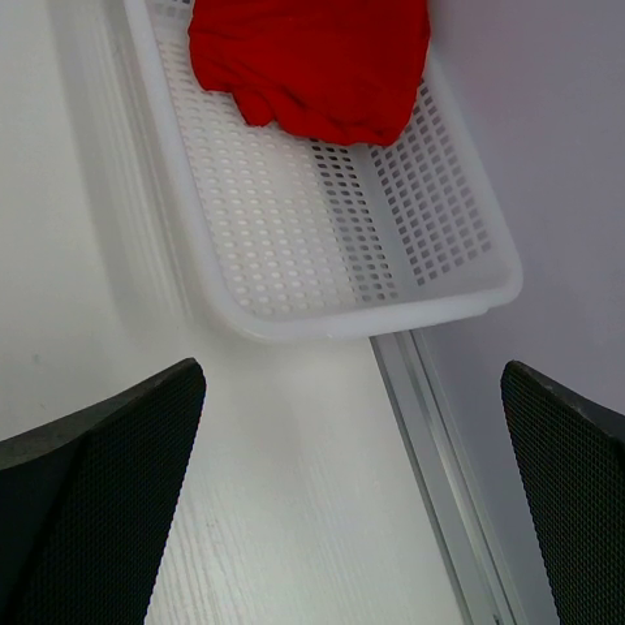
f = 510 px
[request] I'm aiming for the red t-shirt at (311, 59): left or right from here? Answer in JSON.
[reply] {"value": "left"}
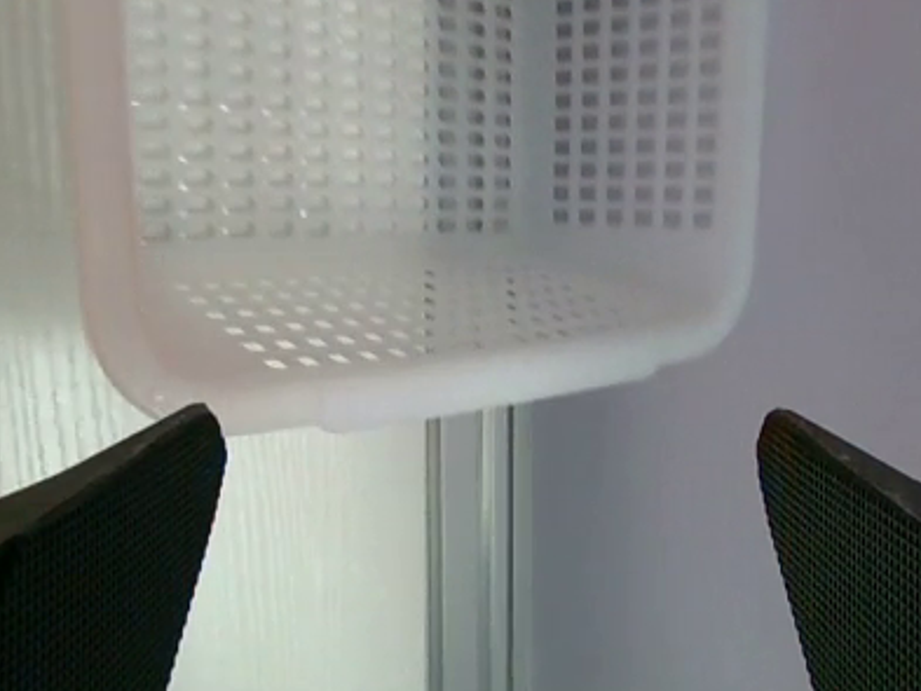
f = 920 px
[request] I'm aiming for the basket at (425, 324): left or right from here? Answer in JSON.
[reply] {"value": "left"}
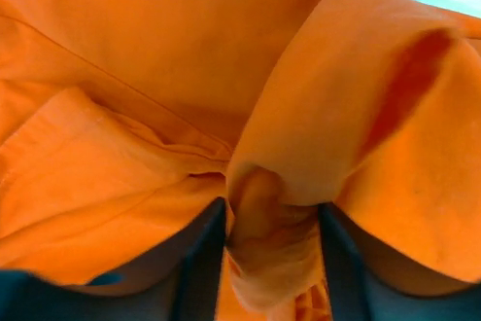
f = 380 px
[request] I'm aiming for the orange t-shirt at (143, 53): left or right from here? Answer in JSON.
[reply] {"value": "left"}
